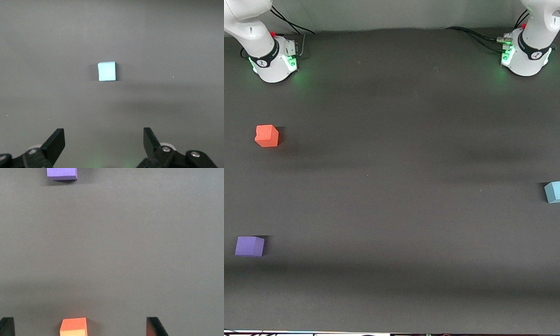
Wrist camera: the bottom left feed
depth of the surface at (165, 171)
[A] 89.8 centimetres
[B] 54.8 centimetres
[B] 54.8 centimetres
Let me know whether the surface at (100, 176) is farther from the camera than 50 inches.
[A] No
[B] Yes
[A] No
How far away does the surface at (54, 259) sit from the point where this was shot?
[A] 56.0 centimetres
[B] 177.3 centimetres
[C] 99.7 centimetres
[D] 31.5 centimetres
[A] 56.0 centimetres
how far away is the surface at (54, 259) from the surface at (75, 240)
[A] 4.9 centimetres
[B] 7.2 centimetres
[B] 7.2 centimetres
